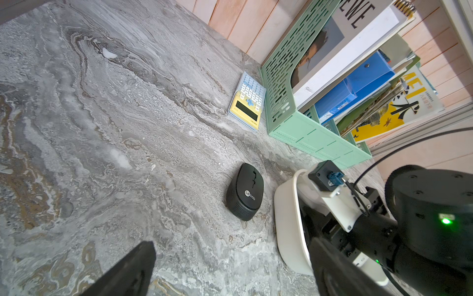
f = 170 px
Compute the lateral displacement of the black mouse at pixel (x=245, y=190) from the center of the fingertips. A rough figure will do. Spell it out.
two centimetres right
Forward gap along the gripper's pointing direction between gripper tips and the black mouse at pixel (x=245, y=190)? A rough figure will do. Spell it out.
fourteen centimetres
